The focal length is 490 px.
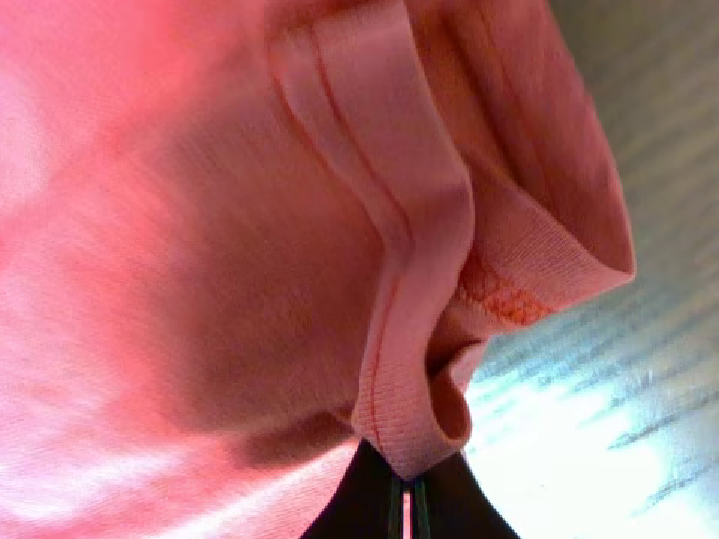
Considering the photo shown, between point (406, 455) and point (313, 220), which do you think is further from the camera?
point (313, 220)

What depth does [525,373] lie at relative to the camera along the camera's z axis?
0.355 ft

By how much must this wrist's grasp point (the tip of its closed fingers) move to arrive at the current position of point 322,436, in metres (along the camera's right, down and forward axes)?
(-0.017, 0.004, 0.020)

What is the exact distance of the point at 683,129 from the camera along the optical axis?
0.090 metres

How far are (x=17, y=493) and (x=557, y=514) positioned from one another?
0.139 meters

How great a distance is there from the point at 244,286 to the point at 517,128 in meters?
0.066

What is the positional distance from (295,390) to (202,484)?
0.038 meters

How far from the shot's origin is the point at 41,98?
0.351ft

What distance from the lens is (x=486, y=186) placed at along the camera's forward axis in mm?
92

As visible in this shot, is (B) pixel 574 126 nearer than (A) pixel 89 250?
Yes

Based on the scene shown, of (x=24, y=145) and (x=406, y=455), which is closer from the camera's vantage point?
(x=406, y=455)

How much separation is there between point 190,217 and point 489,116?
6.6cm

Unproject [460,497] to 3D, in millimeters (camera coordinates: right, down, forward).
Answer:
(13, 28, 59)

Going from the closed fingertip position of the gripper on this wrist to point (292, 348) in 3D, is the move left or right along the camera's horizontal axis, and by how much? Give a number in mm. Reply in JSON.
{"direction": "left", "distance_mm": 23}

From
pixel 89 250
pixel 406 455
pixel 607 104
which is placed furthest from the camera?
pixel 89 250

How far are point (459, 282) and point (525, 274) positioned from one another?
0.044 feet

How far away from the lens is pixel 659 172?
93 mm

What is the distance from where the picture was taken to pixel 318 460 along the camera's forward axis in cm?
11.7

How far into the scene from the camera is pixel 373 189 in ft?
0.321

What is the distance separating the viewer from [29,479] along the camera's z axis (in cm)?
13.2

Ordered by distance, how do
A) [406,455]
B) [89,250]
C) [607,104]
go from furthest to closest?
[89,250] > [607,104] > [406,455]

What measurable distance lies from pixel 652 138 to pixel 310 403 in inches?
3.61

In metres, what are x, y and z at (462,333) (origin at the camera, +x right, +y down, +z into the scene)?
(0.022, 0.013, 0.101)

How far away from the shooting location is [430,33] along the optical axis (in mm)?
88

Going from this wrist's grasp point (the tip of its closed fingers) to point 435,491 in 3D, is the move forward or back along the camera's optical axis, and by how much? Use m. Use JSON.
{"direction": "back", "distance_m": 0.033}

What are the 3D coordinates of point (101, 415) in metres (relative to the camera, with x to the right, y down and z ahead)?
(-0.063, 0.036, 0.125)

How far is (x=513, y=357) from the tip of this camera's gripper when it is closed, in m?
0.033
